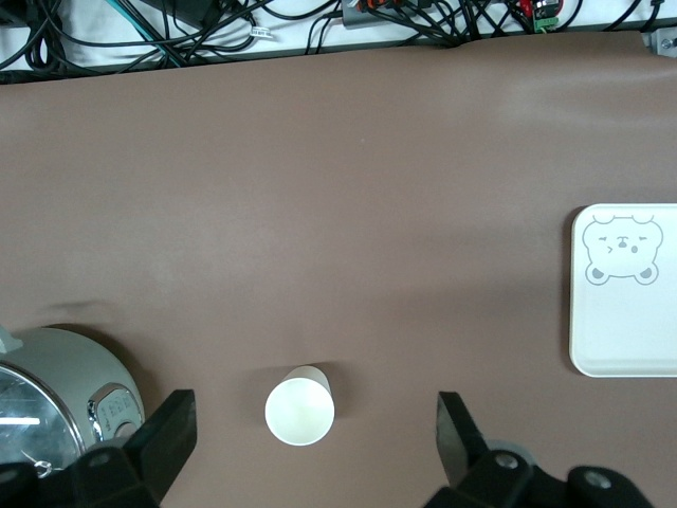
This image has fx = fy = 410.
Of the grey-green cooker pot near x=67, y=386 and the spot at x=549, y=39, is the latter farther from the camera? Yes
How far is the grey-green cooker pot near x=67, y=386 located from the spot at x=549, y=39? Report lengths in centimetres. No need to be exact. 69 centimetres
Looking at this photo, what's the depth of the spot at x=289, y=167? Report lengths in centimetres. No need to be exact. 53 centimetres
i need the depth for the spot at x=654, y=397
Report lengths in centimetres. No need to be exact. 53 centimetres
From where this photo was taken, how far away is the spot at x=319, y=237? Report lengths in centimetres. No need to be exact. 53 centimetres
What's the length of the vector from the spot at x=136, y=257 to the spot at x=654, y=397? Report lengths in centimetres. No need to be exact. 70 centimetres
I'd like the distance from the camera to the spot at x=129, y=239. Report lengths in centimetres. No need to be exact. 53 centimetres
